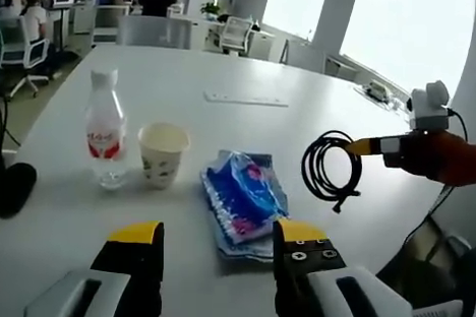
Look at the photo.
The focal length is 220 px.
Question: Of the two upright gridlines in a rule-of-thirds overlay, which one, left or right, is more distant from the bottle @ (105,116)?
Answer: Right

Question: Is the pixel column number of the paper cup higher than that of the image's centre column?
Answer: No

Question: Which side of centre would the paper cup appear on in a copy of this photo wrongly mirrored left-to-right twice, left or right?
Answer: Left

